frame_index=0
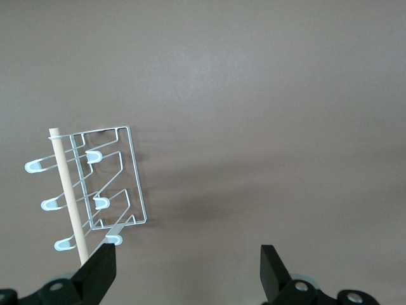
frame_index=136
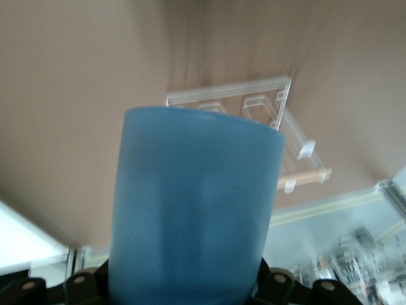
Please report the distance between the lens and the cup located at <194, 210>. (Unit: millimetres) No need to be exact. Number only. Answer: 124
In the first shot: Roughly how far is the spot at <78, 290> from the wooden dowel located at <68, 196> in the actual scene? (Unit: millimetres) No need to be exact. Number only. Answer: 322
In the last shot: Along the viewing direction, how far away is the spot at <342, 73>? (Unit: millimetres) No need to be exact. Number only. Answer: 464
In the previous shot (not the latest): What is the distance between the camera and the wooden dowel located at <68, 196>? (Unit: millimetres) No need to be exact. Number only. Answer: 394
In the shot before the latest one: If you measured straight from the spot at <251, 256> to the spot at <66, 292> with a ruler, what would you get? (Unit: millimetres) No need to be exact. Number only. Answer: 558
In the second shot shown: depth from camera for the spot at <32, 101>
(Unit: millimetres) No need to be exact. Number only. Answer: 368
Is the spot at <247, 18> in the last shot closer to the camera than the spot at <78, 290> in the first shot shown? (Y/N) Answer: N
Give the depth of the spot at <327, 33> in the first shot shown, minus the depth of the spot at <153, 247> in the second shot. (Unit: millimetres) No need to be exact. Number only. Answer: 378
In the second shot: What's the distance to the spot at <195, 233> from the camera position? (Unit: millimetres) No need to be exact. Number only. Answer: 126
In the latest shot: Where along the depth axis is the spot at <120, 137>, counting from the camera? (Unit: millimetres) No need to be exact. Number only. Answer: 462
